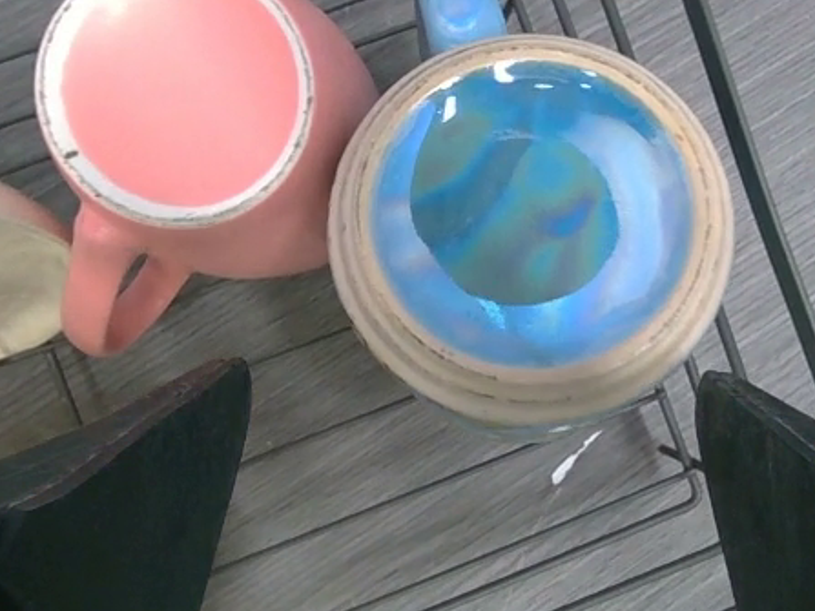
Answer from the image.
**Question:** To guide a person at the camera from the pink mug @ (206, 90) to the blue butterfly mug @ (533, 214), do I say go left or right?
**Answer:** right

**Question:** From which side of the photo should a sideways-moving cover start so that the blue butterfly mug @ (533, 214) stays visible longer than the pink mug @ (206, 90), left or right?
**Answer:** left

